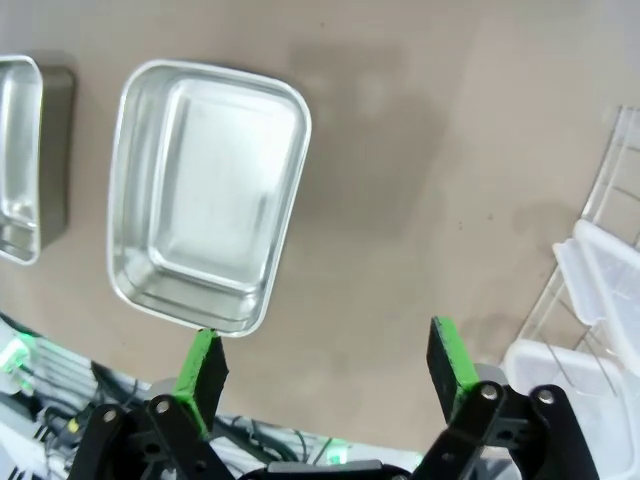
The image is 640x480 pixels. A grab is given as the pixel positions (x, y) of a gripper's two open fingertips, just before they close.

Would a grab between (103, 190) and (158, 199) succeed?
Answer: Yes

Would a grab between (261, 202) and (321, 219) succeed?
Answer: Yes

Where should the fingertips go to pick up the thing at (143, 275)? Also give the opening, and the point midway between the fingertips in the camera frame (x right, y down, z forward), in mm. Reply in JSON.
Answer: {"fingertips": [[107, 190], [155, 203]], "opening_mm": 46, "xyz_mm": [-147, -41, 255]}

